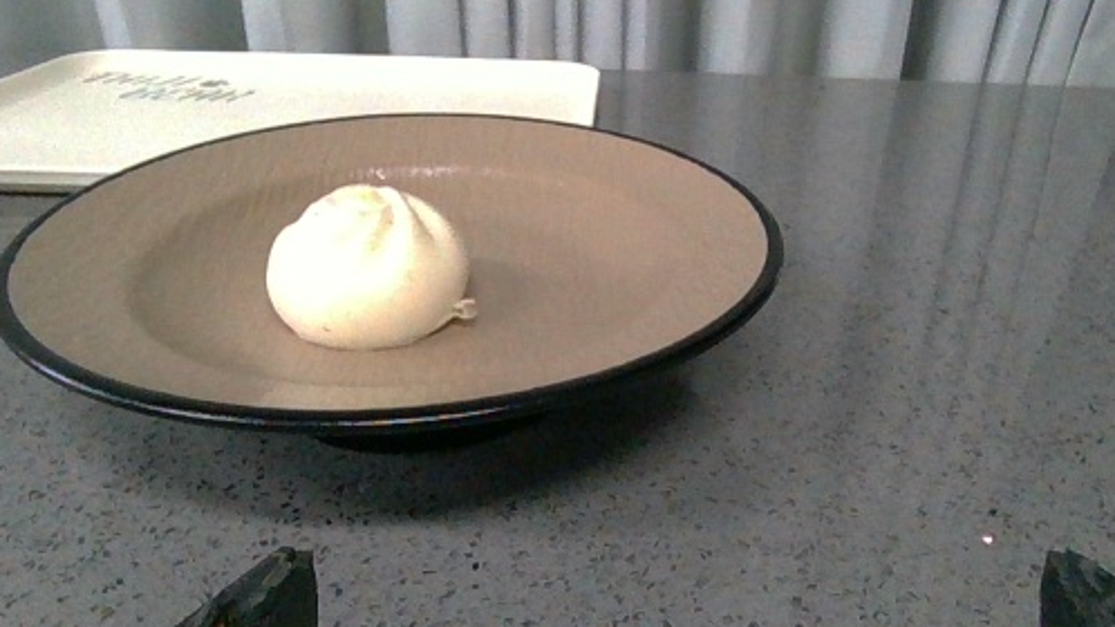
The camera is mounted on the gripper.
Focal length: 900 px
If the tray @ (7, 128) must leave the photo by the nearest side, which way does it travel, left or right?

left

If the bun gets towed away from the middle of the image, which side goes first, right or left?

left

